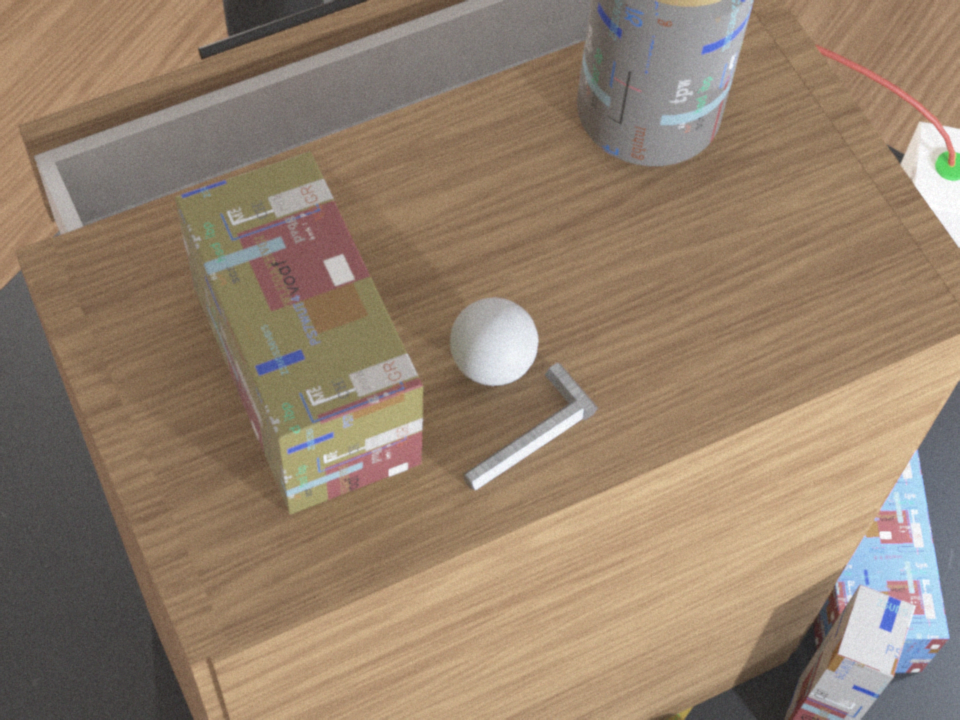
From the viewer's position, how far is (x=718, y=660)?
1172 mm

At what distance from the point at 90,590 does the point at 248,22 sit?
43.5 cm

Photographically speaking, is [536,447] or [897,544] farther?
[897,544]

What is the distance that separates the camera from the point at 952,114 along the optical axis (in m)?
2.37

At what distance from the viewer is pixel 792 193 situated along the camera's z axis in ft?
2.83

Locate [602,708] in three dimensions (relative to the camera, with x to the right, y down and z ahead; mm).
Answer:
(79, 226, 1134)

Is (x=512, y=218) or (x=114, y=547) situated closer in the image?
(x=512, y=218)

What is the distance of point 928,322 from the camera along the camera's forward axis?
830 millimetres

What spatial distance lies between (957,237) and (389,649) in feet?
2.48

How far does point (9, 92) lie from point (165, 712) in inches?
51.52

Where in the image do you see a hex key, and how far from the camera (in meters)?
[539,432], 0.786 meters

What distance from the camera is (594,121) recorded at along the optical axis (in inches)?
33.56

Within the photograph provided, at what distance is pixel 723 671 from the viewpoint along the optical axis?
1208mm

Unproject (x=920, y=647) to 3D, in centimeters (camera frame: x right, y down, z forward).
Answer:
(30.9, 20.2, 122.7)

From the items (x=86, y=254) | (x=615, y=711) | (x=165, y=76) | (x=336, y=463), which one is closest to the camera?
(x=336, y=463)

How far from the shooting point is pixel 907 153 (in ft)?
4.75

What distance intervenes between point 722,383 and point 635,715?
0.45 m

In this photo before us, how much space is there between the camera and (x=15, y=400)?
1.35 metres
